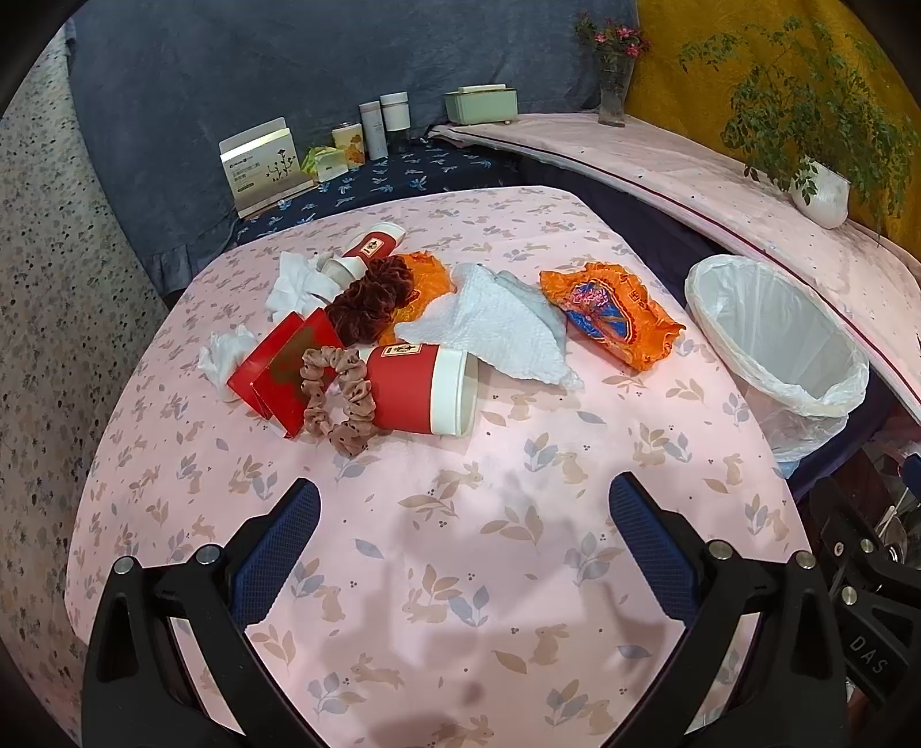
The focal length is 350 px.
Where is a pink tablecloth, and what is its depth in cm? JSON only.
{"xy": [461, 547], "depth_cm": 18.0}
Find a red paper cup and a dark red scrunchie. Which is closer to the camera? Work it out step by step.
Red paper cup: pixel (423, 389), depth ≈ 21.3 cm
Dark red scrunchie: pixel (369, 300), depth ≈ 28.6 cm
Comparison: 21.3 < 28.6
Answer: red paper cup
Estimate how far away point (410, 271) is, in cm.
29.9
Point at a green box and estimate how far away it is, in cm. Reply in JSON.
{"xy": [481, 104], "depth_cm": 78.2}
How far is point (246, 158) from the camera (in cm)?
69.3
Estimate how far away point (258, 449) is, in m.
0.236
